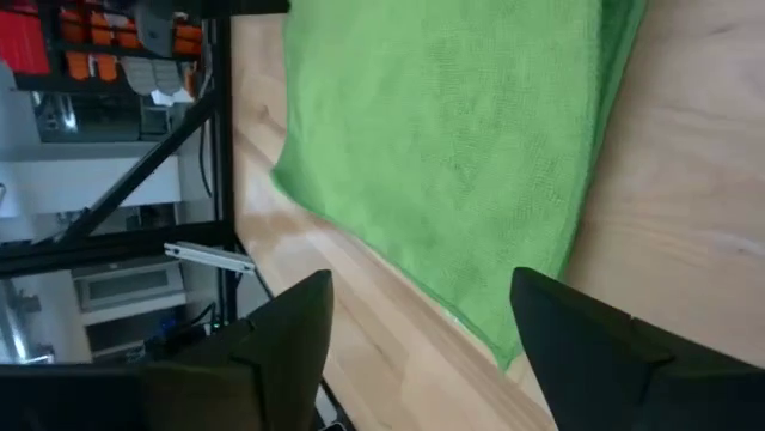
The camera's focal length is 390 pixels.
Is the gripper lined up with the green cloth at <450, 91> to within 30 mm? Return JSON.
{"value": false}
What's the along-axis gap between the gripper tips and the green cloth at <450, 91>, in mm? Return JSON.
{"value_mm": 122}
